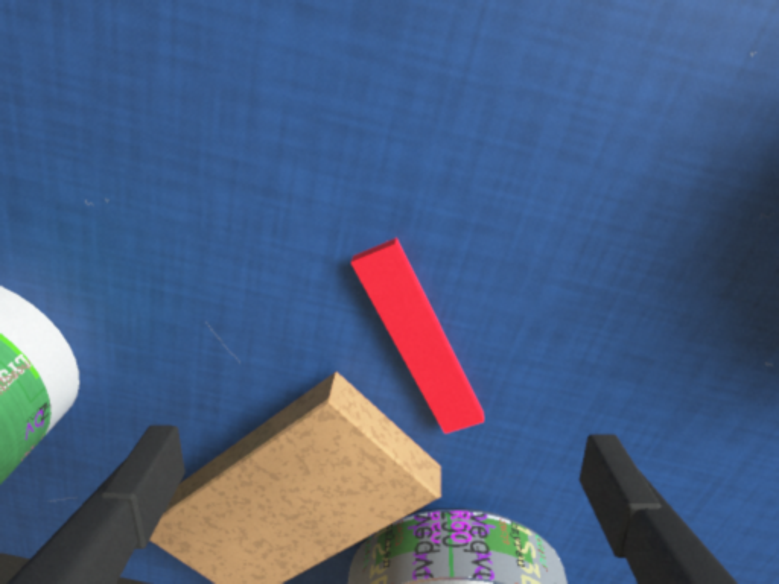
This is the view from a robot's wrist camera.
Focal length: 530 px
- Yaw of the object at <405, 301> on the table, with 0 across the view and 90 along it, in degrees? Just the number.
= 65
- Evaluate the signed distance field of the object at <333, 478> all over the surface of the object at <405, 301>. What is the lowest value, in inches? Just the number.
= 0.5
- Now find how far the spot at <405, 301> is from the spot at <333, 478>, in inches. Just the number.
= 2.6
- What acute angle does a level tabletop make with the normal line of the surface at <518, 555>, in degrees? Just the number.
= 0
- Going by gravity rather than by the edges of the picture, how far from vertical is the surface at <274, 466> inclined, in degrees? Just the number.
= 90
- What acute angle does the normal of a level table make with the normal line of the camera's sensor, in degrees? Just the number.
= 28
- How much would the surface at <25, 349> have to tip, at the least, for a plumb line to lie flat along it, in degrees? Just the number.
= 1
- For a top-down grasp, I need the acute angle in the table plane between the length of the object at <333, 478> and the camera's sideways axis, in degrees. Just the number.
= 42
